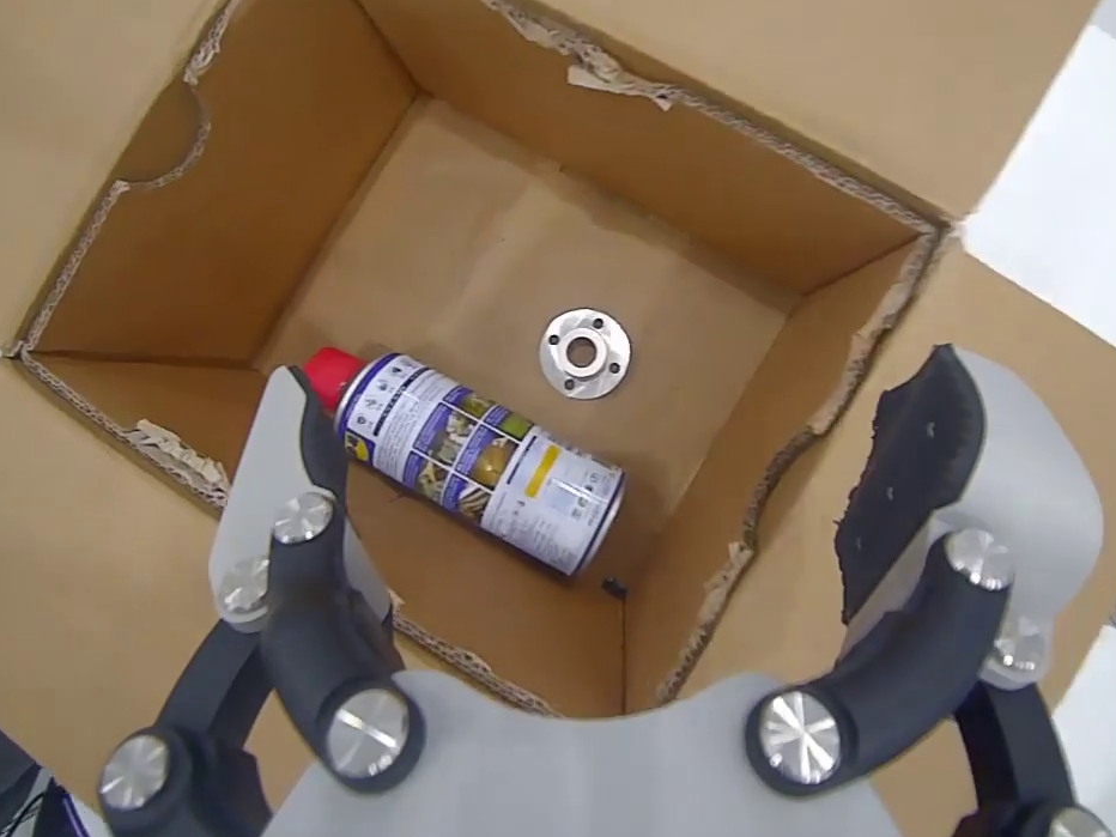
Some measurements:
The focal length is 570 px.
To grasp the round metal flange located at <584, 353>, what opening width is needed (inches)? 2.3 in
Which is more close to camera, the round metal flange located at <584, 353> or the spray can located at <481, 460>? the spray can
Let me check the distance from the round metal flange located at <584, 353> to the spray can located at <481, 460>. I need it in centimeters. 9.7 cm
